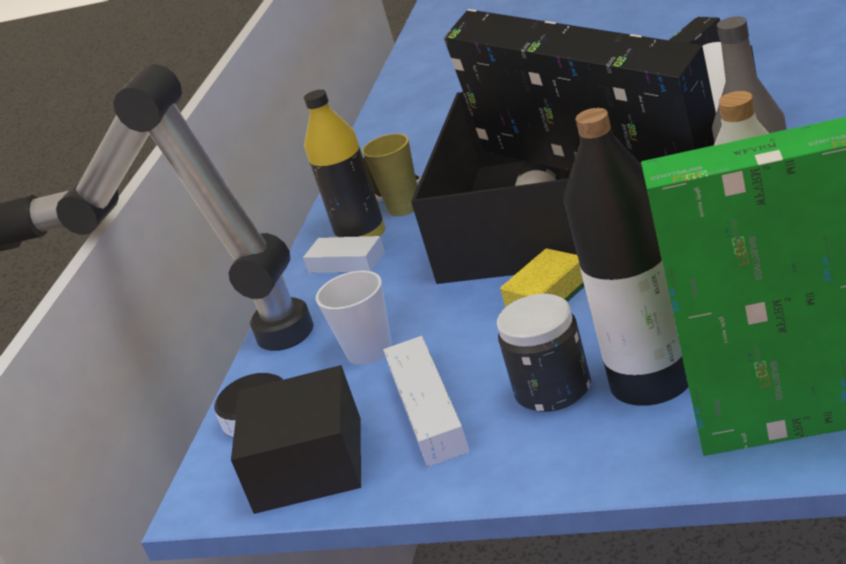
Input: Would the bottle at (622, 267) be farther from the viewpoint than the sponge at (545, 278)? Return a boolean.
Output: false
Input: For my depth test, please say which of the cup at (392, 171) and the box at (575, 75) is the farther object.
Output: the cup
Input: Which would the camera see as farther away: the surface at (415, 115) or the surface at (135, 42)?
Output: the surface at (135, 42)
Input: Can you tell how far the surface at (484, 171) is from the camera? Round it. Spell it out.
Output: one hundred ninety-eight centimetres
Input: Distance, the cup at (392, 171) to the bottle at (622, 267)? Round it. Spell it out.
Output: sixty centimetres
Input: The surface at (399, 153) is how far from the camera? Round it. Spell it out.
Output: one hundred eighty-nine centimetres
